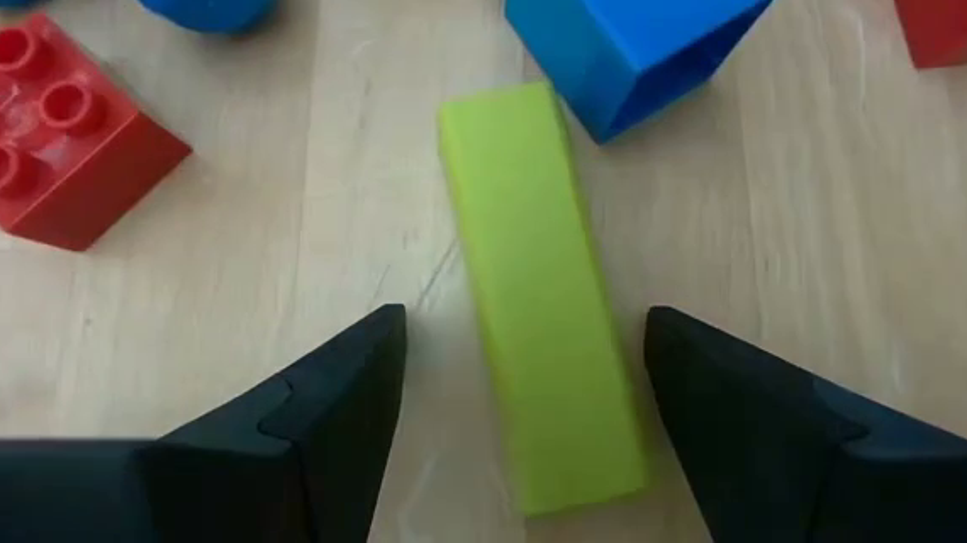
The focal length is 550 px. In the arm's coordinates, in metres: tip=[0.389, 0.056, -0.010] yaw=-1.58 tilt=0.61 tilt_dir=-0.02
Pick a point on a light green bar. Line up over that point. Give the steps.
Light green bar: pixel (543, 306)
Where the gripper would land: (528, 339)
Error right in the picture ≈ 0.001 m
Error up in the picture ≈ 0.004 m
Picture right, in the arm's axes = (cos(yaw), sin(yaw)) = (cos(-1.58), sin(-1.58)) = (-0.009, -1.000)
Picture up, in the arm's axes = (-sin(yaw), cos(yaw)) = (1.000, -0.009)
Move = error right × picture right + error up × picture up = 0.001 × (-0.009, -1.000) + 0.004 × (1.000, -0.009) = (0.004, -0.001) m
Goal = tip + move = (0.389, 0.056) + (0.004, -0.001) = (0.393, 0.055) m
Length of the move = √(0.004² + (-0.001)²) = 0.004 m
Lined up before the move (within 0.02 m)? 0.004 < 0.02, so yes
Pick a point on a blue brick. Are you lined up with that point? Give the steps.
Blue brick: pixel (635, 9)
Where the gripper would land: (528, 339)
Error right in the picture ≈ 0.016 m
Error up in the picture ≈ 0.050 m
Picture right, in the arm's axes = (cos(yaw), sin(yaw)) = (cos(-1.58), sin(-1.58)) = (-0.009, -1.000)
Picture up, in the arm's axes = (-sin(yaw), cos(yaw)) = (1.000, -0.009)
Move = error right × picture right + error up × picture up = 0.016 × (-0.009, -1.000) + 0.050 × (1.000, -0.009) = (0.050, -0.016) m
Goal = tip + move = (0.389, 0.056) + (0.050, -0.016) = (0.439, 0.040) m
Length of the move = √(0.050² + (-0.016)²) = 0.052 m
Lined up (within 0.02 m)? 0.052 ≥ 0.02, so no
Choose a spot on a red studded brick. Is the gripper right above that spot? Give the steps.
Red studded brick: pixel (48, 134)
Where the gripper would land: (528, 339)
Error right in the picture ≈ -0.088 m
Error up in the picture ≈ 0.035 m
Picture right, in the arm's axes = (cos(yaw), sin(yaw)) = (cos(-1.58), sin(-1.58)) = (-0.009, -1.000)
Picture up, in the arm's axes = (-sin(yaw), cos(yaw)) = (1.000, -0.009)
Move = error right × picture right + error up × picture up = -0.088 × (-0.009, -1.000) + 0.035 × (1.000, -0.009) = (0.036, 0.088) m
Goal = tip + move = (0.389, 0.056) + (0.036, 0.088) = (0.425, 0.144) m
Length of the move = √(0.036² + 0.088²) = 0.095 m
Lined up (within 0.02 m)? 0.095 ≥ 0.02, so no
